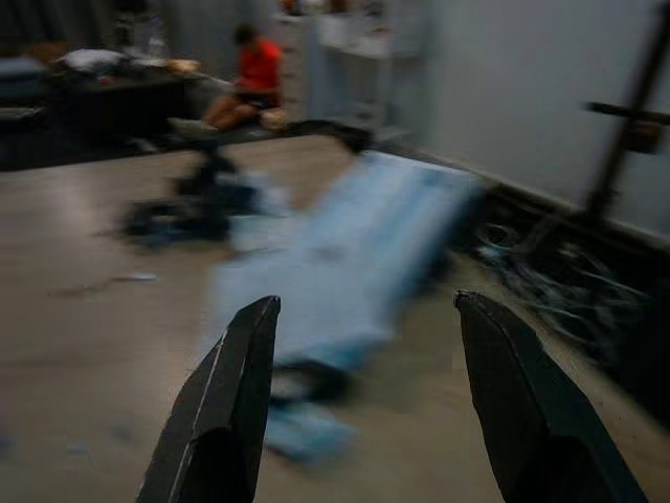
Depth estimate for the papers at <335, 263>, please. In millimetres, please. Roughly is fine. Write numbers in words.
Three hundred thirty-one millimetres
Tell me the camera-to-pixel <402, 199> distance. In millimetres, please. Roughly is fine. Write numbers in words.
Three hundred fifty-two millimetres
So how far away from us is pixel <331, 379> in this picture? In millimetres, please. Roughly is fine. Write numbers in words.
Two hundred ninety-five millimetres
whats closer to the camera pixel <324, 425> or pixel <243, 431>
Pixel <243, 431>
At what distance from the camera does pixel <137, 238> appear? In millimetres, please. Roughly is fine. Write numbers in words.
Four hundred seventy-two millimetres
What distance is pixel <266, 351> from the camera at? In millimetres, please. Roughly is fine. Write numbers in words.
Ninety-five millimetres
